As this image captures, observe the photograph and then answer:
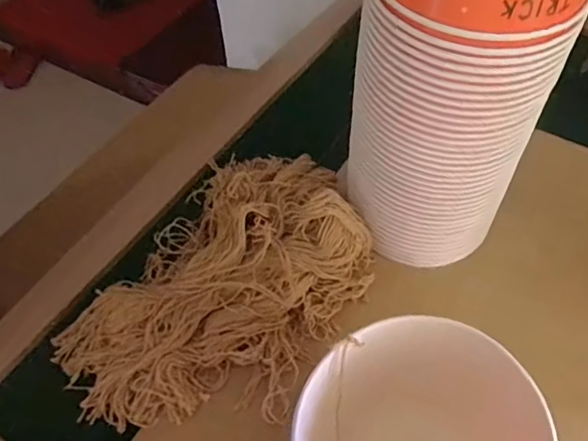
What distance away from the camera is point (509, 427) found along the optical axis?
0.448 m

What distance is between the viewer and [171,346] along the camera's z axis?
1.601 ft

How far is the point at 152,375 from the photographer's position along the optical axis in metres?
0.479

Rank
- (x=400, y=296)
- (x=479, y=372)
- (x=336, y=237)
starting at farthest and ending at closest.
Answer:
1. (x=400, y=296)
2. (x=336, y=237)
3. (x=479, y=372)

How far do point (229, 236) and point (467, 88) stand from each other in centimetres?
26.0

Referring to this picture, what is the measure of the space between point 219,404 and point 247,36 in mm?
1064

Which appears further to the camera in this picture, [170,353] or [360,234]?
[360,234]

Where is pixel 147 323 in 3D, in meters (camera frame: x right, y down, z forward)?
(-0.130, 0.092, 0.492)

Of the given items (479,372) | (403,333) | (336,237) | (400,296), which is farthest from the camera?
(400,296)

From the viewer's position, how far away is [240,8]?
4.198 feet

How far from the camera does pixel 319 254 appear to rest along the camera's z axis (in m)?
0.503

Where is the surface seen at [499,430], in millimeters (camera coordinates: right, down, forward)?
(174, 178, 449)

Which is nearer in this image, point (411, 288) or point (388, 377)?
point (388, 377)

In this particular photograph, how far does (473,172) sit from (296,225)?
0.563 feet

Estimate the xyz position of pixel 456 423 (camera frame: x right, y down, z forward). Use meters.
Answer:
(0.138, 0.172, 0.451)

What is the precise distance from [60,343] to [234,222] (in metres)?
0.200

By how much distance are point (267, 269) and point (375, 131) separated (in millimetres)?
164

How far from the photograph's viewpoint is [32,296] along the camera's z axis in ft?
1.836

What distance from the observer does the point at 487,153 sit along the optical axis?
0.443m

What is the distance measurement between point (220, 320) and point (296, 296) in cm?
7.3

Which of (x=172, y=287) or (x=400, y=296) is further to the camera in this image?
(x=400, y=296)

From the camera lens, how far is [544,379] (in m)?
0.574

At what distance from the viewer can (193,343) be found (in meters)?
0.494
